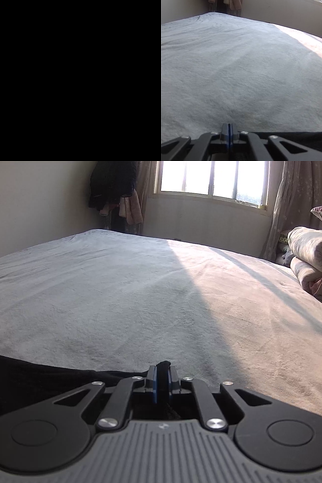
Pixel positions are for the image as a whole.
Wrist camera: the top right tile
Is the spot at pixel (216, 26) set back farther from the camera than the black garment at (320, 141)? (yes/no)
Yes

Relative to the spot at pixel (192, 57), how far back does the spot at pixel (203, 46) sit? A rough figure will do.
7cm

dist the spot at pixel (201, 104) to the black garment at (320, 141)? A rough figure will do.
17cm

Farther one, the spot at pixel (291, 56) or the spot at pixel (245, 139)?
The spot at pixel (291, 56)

